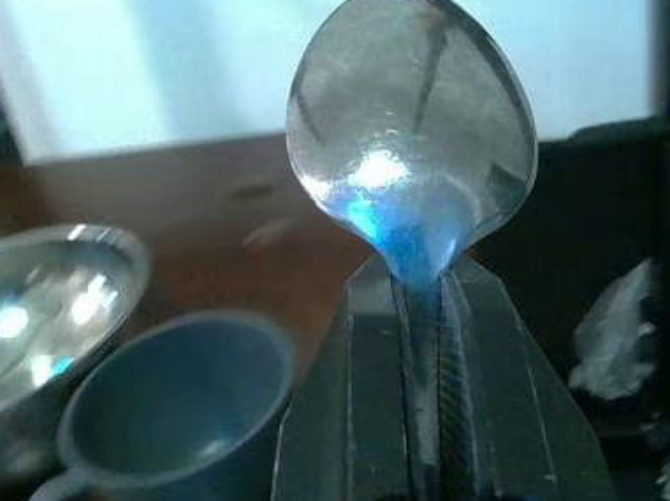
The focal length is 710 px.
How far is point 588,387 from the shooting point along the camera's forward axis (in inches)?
37.95

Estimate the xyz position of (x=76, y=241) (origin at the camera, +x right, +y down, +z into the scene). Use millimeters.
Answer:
(-147, -5, 407)

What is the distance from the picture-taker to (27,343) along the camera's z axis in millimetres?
379

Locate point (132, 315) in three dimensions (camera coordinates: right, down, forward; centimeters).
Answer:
(-9.6, 3.0, 34.5)

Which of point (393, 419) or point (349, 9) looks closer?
point (393, 419)

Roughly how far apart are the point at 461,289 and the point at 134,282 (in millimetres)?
307

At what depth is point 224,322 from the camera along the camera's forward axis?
31.9 centimetres

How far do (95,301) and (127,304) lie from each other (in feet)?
0.14

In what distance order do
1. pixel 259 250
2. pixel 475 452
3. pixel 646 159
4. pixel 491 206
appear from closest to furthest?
1. pixel 475 452
2. pixel 491 206
3. pixel 259 250
4. pixel 646 159

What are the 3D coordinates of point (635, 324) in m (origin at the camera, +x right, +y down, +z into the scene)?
(0.375, 0.090, 0.910)

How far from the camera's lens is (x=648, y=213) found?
838 millimetres

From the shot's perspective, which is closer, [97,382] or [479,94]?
[479,94]

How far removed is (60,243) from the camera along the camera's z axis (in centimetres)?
40.9

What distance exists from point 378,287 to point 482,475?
35 millimetres

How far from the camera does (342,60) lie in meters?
0.13

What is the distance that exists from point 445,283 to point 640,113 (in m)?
0.89

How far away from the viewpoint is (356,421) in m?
0.07

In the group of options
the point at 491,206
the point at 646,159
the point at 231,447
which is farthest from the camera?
the point at 646,159

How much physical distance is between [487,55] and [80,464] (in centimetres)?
21.0

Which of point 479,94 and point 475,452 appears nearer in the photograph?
point 475,452

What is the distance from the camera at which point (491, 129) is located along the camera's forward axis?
11.7 cm

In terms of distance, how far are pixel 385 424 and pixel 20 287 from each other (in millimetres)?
376

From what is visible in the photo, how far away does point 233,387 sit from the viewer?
315mm
